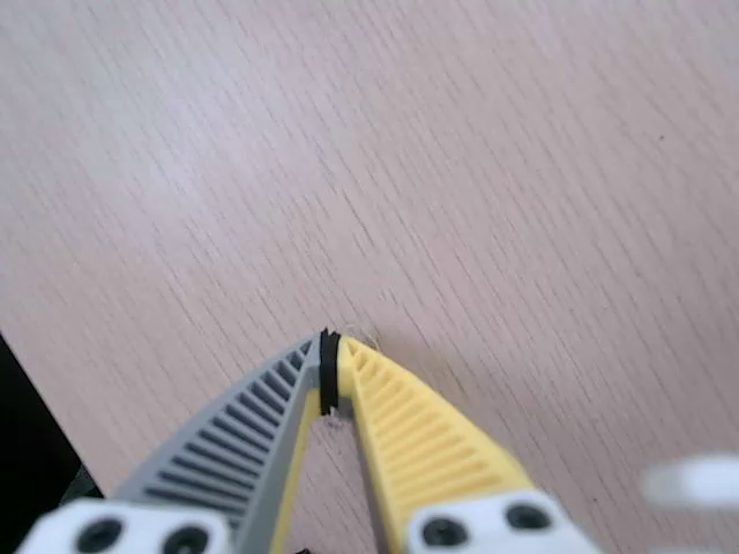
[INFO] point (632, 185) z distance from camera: 12.4 cm
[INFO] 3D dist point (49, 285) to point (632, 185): 15.3 cm
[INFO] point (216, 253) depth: 13.9 cm
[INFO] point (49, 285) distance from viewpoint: 14.6 cm
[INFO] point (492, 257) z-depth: 13.0 cm
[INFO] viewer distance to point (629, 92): 12.1 cm
